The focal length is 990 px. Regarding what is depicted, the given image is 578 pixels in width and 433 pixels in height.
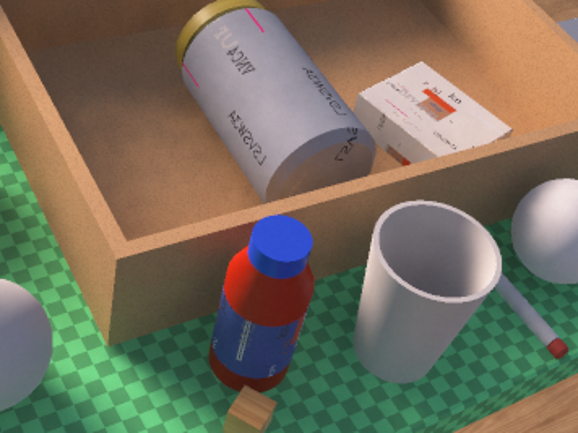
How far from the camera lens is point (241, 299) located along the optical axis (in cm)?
49.1

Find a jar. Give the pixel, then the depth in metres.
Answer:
[270,101], 0.594 metres

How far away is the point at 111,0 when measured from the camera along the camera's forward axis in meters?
0.696

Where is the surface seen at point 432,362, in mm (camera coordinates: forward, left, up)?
(555, -80, -81)

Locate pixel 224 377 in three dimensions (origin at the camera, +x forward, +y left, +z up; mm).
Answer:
(538, 35, -87)

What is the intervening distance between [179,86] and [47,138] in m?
0.166

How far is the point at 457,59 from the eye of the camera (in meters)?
0.784

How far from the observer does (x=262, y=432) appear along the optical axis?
51.8cm

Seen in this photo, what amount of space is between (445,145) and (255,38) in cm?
14.8

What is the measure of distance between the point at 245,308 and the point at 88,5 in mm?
301

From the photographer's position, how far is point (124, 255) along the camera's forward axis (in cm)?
49.3

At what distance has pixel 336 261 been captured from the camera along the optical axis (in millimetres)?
601

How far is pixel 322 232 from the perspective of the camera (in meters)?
0.568

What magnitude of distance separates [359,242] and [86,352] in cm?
17.3

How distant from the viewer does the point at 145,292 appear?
1.719ft
